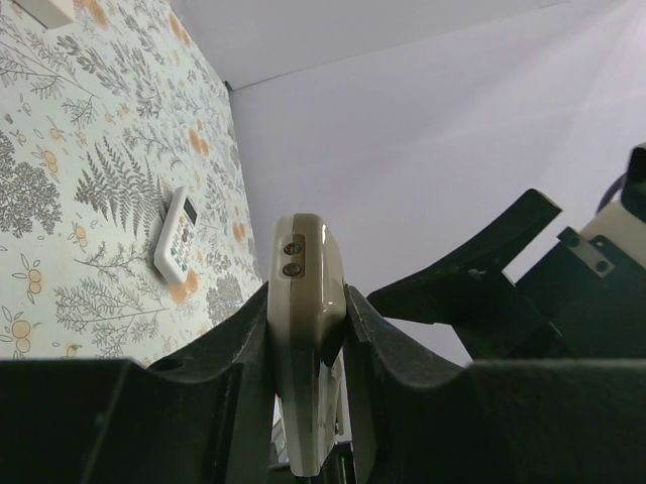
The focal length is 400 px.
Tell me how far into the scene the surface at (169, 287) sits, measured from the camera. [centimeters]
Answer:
about 43.1cm
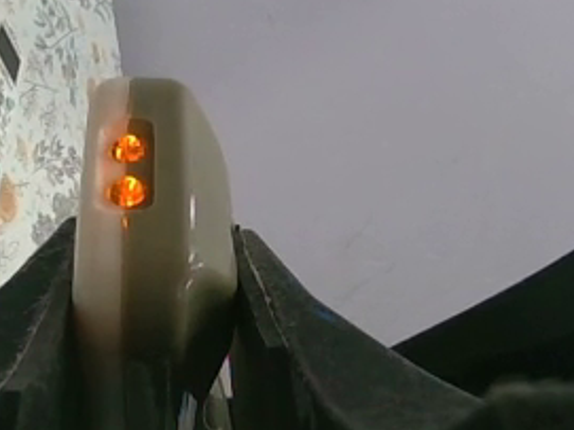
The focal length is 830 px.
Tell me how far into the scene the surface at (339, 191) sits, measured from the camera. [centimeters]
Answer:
about 84.8cm
